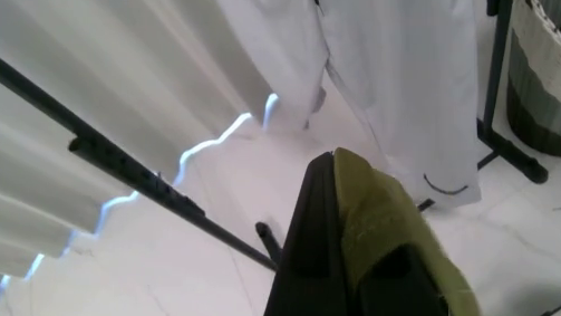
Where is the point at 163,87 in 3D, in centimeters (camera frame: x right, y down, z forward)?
(-37.8, -22.8, 121.9)

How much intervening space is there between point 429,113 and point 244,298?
30.52 inches

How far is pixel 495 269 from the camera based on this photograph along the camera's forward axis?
2.769 ft

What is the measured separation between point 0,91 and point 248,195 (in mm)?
743

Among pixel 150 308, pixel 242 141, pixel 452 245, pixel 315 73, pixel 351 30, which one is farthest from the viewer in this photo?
pixel 242 141

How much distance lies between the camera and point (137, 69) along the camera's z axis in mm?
1140

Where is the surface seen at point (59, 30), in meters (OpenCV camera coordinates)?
(-0.565, -0.326, 0.980)

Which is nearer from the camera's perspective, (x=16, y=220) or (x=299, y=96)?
(x=299, y=96)

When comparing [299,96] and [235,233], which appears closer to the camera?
[299,96]

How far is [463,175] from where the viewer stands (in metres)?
0.674

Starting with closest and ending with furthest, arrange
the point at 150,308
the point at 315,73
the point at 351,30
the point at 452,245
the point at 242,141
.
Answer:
the point at 351,30, the point at 315,73, the point at 452,245, the point at 150,308, the point at 242,141

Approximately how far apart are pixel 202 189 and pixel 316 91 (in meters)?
0.827

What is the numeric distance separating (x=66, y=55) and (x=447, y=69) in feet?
3.223

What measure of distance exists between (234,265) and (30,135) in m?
0.736

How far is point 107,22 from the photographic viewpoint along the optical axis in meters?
1.013

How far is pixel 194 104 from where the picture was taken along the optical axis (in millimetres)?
1316

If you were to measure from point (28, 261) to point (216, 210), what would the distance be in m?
0.792

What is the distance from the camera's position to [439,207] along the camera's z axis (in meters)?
0.976

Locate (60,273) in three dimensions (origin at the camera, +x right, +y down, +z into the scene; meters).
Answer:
(-0.837, 0.441, 1.414)

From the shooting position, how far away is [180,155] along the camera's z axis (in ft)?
4.703

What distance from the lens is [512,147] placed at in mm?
958

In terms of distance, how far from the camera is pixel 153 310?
116.8 cm

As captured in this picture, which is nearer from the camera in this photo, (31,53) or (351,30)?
(351,30)
